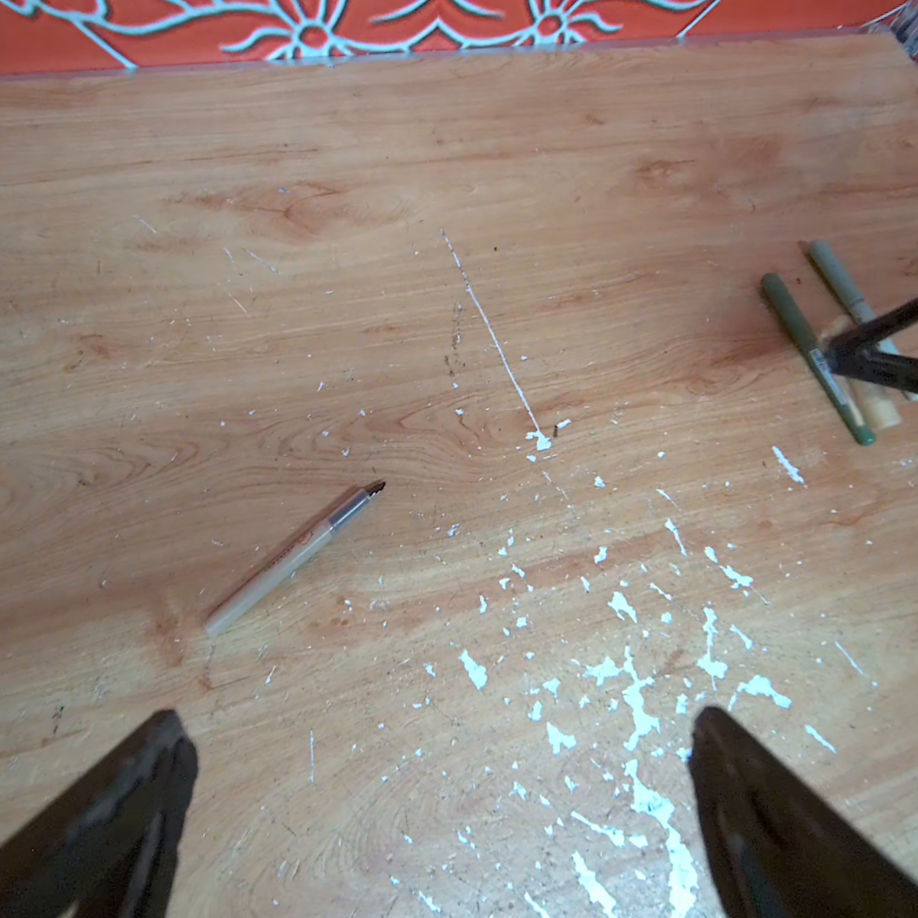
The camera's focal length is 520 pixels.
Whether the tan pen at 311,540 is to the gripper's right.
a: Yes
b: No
b
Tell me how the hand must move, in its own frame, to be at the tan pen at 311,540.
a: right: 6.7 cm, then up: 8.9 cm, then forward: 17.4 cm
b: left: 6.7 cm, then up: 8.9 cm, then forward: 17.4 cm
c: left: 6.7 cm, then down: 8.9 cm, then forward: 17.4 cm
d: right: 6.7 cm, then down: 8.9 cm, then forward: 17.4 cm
c
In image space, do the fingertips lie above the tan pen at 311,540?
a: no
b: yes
a
